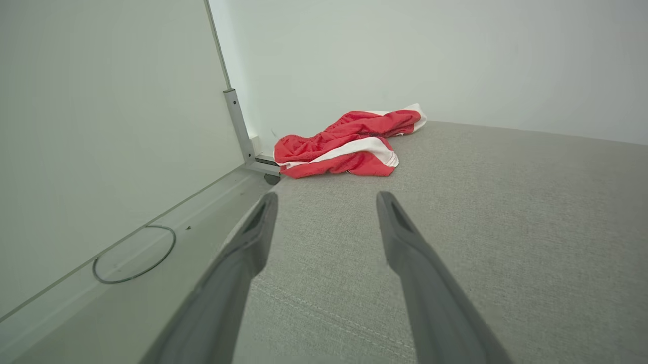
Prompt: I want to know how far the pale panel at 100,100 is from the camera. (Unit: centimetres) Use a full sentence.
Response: From the lens, the pale panel at 100,100 is about 60 centimetres away.

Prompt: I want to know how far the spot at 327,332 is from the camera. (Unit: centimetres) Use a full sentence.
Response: From the lens, the spot at 327,332 is about 21 centimetres away.

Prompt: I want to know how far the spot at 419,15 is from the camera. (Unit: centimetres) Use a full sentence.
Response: From the lens, the spot at 419,15 is about 60 centimetres away.

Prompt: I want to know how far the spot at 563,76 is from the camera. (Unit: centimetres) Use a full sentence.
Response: From the lens, the spot at 563,76 is about 52 centimetres away.

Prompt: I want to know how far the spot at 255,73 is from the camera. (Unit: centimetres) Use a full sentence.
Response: From the lens, the spot at 255,73 is about 91 centimetres away.

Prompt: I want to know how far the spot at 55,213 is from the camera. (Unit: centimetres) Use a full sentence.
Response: From the lens, the spot at 55,213 is about 56 centimetres away.

